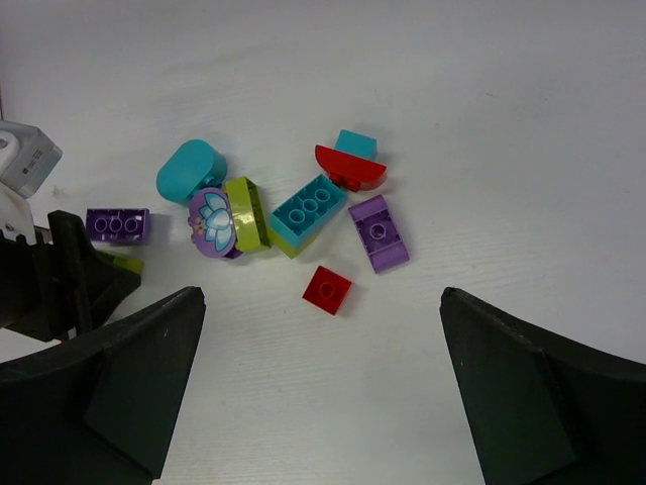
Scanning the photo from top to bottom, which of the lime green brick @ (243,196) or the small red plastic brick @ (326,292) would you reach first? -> the lime green brick
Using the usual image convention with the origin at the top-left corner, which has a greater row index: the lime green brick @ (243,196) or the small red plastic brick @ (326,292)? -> the small red plastic brick
